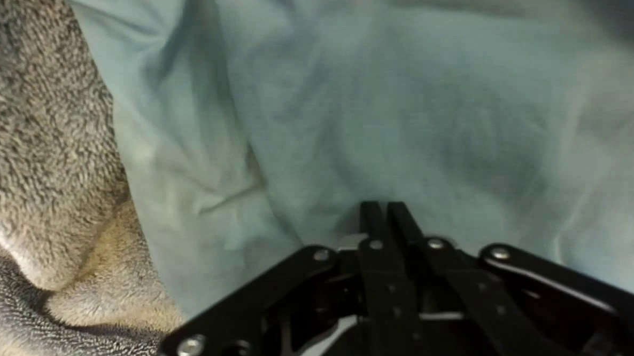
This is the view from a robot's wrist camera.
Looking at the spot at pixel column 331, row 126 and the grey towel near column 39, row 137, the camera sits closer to the grey towel near column 39, row 137.
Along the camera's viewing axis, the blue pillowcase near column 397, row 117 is 15.3 cm out.
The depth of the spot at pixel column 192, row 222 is 15.4 cm.
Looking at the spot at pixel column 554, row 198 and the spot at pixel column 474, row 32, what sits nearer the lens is the spot at pixel column 474, row 32.
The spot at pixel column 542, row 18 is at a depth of 14.0 cm.
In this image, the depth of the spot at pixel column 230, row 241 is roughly 16.3 cm.
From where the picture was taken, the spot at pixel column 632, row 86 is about 15.1 cm away.
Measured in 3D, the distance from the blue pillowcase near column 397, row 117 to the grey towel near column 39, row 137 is 12.4 cm.
